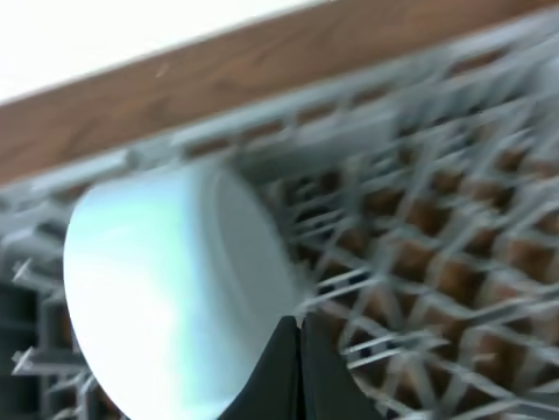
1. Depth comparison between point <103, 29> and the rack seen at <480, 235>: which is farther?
Point <103, 29>.
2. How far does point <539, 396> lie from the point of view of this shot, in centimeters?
22.9 cm.
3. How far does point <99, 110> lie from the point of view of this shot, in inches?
15.5 in.
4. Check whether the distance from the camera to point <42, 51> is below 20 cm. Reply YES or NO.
NO.
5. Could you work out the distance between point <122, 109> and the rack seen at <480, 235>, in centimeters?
35.3 cm.
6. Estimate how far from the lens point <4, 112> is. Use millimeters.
410 mm.
